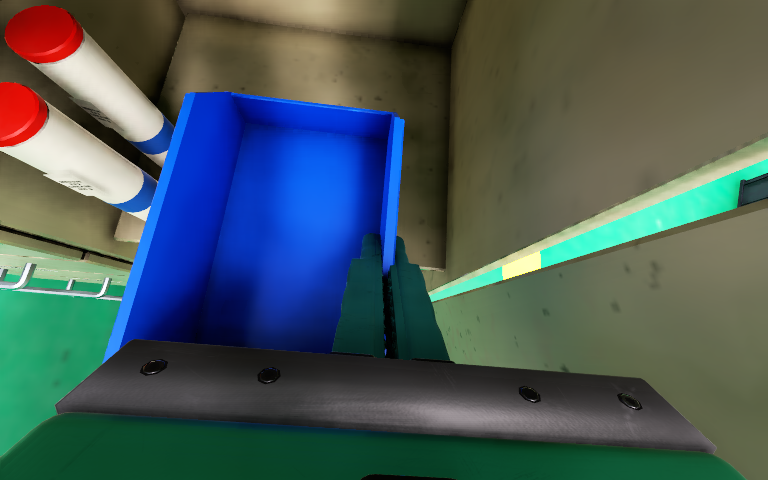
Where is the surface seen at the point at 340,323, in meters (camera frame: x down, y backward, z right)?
(0.029, -0.106, -0.015)

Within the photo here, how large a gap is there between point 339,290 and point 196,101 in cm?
14.3

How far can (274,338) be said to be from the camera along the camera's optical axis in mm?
206

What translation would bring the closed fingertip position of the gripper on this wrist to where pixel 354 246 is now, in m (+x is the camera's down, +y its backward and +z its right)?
(-0.003, -0.019, -0.020)

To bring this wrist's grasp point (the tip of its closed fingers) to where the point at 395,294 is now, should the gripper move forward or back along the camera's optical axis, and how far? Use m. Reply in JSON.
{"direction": "back", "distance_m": 0.078}

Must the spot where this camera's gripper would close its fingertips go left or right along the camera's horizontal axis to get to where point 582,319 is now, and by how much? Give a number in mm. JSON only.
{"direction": "right", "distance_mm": 116}

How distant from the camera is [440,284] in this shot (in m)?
0.478

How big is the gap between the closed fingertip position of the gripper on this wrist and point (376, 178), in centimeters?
6.6

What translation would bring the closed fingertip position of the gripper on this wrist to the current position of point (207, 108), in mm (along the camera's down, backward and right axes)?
(-88, 18, -107)

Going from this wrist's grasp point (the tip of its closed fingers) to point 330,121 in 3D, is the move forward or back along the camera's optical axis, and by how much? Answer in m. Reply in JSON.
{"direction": "forward", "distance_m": 0.028}

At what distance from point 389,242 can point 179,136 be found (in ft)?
0.418

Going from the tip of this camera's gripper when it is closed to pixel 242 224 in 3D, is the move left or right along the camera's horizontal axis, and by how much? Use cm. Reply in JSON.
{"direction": "left", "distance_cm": 10.1}

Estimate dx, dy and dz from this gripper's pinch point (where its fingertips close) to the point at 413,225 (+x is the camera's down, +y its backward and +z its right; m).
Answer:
(-0.030, -0.263, 0.046)

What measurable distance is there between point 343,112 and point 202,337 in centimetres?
18.1

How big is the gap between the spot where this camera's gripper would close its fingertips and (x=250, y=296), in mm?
95

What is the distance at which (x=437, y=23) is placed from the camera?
0.526m

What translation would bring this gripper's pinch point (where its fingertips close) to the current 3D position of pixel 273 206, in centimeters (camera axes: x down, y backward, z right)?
(-3.2, -2.2, -8.1)

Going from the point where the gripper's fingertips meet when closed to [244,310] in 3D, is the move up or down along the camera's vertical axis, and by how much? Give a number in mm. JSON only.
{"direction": "down", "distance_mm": 40}

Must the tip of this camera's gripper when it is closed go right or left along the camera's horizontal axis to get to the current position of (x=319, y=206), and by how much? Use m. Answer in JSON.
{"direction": "left", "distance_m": 0.047}

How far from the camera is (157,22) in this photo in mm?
483
